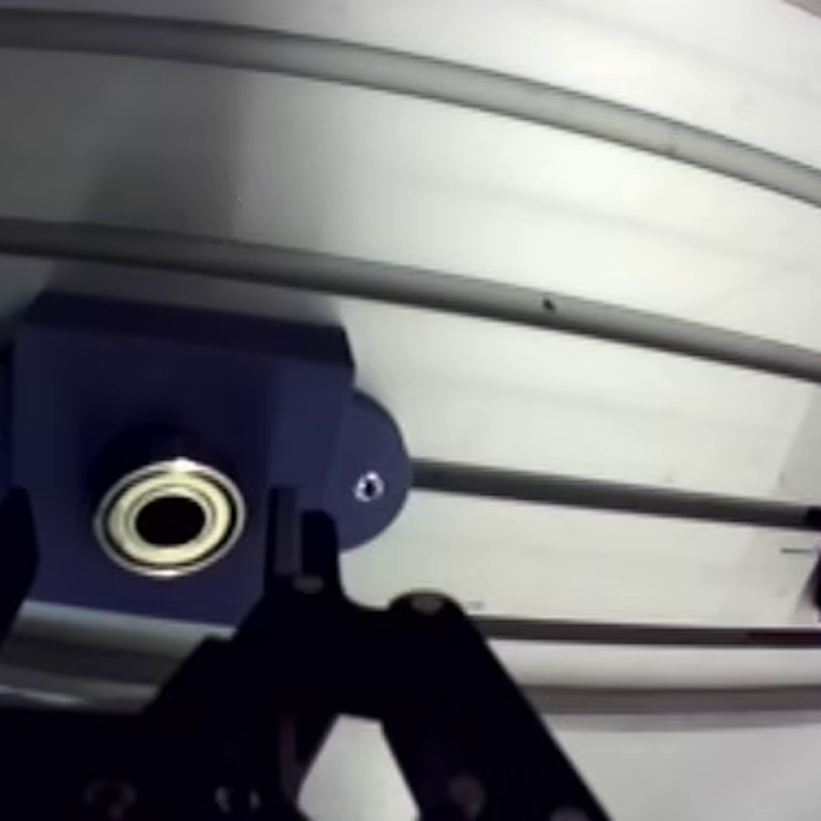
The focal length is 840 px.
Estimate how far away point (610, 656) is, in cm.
25.5
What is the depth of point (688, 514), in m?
0.233
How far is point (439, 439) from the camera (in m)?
0.215
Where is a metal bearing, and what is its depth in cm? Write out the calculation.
Pixel: (171, 512)
Endpoints: (104, 551), (235, 485)
Size in the image = sqrt((235 - 104)^2 + (551 - 485)^2) = 147 px
Real size ≈ 3.4 cm
Depth = focal length * real size / size in the image = 840 * 3.4 / 147 = 19.4 cm
